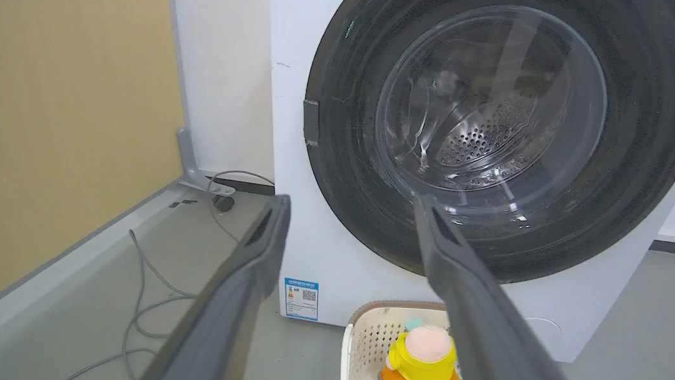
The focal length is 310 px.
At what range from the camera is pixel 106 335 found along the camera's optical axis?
676 mm

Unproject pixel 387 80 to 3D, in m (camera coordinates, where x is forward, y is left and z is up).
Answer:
(0.429, -0.068, 0.151)

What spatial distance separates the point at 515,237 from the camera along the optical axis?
0.46 meters

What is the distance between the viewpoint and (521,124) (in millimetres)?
445

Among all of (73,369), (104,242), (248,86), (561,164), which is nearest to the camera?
(561,164)

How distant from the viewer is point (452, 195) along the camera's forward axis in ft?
1.69

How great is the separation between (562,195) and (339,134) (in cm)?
34.1

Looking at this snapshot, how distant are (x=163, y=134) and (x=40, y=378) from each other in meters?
0.69

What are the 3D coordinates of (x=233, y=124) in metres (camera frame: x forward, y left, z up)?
(1.123, 0.365, 0.230)

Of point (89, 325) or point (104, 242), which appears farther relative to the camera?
point (104, 242)

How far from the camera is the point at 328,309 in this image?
2.126 feet

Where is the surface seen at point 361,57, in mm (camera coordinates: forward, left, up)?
(396, -30, 169)

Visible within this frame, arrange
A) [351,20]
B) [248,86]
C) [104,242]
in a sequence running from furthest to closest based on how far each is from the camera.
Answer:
[248,86], [104,242], [351,20]

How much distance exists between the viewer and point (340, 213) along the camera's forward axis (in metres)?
0.50

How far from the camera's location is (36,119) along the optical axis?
674 mm

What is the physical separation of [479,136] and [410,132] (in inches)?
4.22

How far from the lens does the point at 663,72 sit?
31.7cm

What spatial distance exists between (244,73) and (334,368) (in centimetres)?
88.9

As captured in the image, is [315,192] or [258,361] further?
[258,361]

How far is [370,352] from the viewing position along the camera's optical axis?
1.977 ft

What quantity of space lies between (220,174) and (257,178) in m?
0.14

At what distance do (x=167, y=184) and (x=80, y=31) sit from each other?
0.51 metres

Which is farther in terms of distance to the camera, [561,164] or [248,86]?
[248,86]
